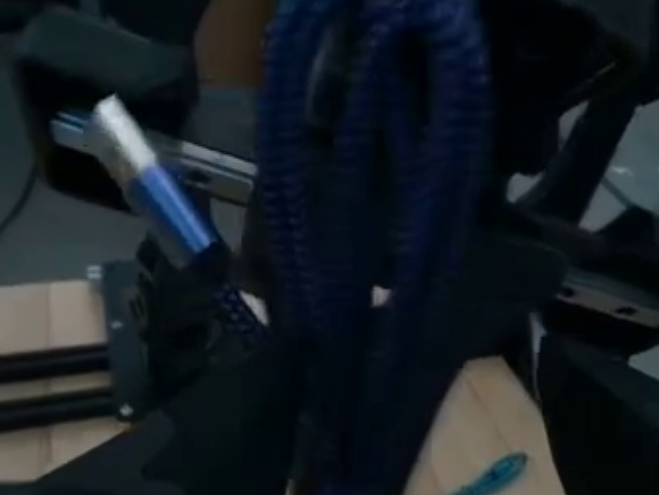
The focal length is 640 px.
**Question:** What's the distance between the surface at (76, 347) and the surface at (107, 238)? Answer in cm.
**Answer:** Approx. 157.6 cm

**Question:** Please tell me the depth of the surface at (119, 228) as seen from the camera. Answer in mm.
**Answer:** Approx. 2170 mm

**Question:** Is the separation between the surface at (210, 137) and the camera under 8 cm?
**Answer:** No

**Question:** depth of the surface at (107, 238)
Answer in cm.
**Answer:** Approx. 212.3 cm

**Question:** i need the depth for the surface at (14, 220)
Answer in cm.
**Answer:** Approx. 211.4 cm

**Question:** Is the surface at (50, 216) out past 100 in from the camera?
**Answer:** No

